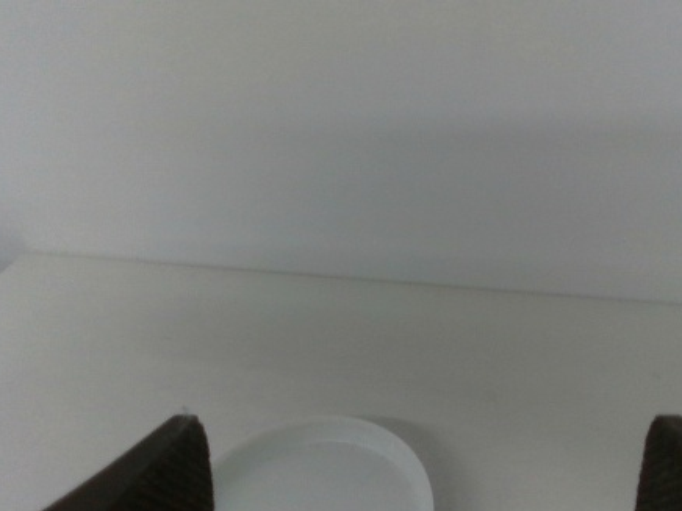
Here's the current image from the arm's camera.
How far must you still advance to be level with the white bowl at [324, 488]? 0.332 m ahead.
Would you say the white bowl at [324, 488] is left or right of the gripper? Left, I think.
